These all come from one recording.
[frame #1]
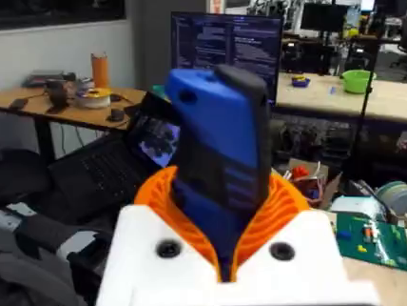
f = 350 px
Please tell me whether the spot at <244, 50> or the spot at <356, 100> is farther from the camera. spot at <356, 100>
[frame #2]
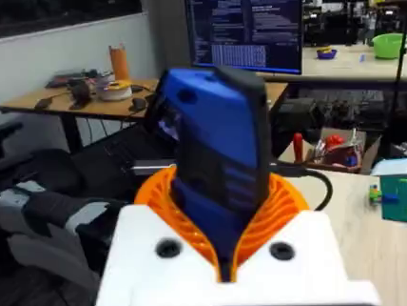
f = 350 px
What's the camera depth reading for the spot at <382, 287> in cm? 53
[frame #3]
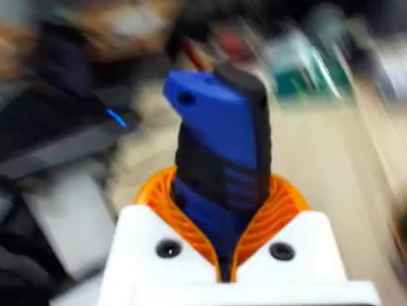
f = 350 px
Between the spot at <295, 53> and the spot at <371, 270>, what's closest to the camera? spot at <371, 270>
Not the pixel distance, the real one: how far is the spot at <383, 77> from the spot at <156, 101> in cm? 50
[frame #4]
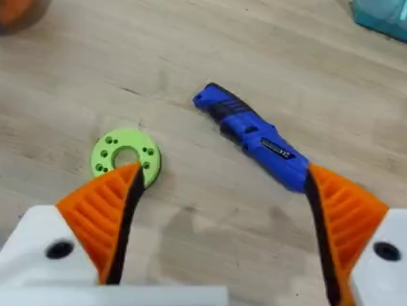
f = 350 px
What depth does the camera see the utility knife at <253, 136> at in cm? 45
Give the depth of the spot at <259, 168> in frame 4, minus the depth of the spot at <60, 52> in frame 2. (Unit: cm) -212
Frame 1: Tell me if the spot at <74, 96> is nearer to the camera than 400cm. Yep
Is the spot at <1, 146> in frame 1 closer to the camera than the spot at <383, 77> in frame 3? Nope
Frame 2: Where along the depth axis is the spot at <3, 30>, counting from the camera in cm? 226
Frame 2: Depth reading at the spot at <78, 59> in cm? 276
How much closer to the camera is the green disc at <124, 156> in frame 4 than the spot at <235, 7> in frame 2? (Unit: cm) 101
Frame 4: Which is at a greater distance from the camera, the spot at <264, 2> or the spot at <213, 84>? spot at <264, 2>
